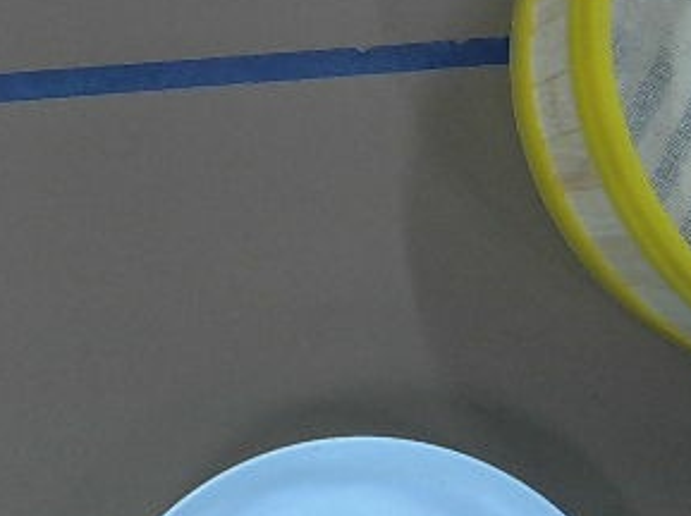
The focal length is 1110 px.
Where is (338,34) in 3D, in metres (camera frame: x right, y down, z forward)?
(-0.002, -0.075, 0.374)

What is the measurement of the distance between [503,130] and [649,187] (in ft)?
0.227

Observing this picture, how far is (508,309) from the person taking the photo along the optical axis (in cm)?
38.1

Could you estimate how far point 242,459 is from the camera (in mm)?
369

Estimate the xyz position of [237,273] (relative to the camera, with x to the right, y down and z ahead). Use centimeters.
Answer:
(-3.6, 0.5, 36.9)

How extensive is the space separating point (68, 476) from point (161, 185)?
10.1 centimetres

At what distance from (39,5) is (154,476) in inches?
6.38

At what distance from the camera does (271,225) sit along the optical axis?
1.215 feet

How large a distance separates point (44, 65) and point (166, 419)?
4.93 inches

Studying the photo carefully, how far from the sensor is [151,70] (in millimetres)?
366

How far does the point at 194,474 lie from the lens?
0.367 metres

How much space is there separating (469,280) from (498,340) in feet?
0.071

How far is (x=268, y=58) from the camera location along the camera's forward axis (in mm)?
371

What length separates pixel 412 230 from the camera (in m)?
0.377

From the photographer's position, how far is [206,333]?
36.7cm

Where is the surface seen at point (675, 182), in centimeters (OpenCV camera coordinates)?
(10.1, -2.4, 36.0)

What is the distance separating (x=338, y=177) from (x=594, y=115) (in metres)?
0.089

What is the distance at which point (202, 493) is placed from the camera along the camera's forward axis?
13.58 inches
